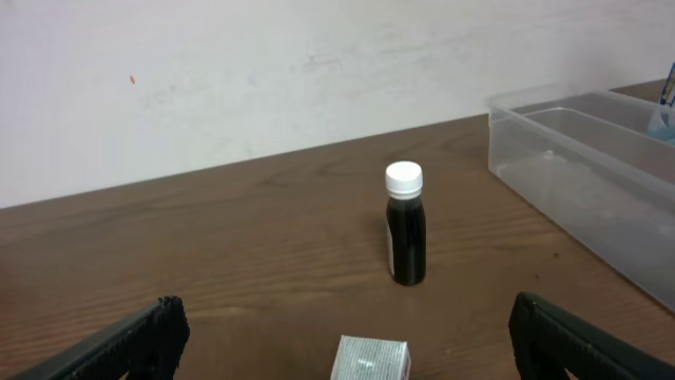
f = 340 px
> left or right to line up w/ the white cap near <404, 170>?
right
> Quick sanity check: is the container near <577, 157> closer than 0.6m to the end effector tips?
yes
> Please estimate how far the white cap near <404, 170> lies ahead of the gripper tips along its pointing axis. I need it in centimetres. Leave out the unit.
18.8
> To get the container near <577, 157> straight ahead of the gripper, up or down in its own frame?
down
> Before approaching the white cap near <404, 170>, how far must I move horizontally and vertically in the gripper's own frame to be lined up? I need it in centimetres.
right: 5.3; down: 3.6
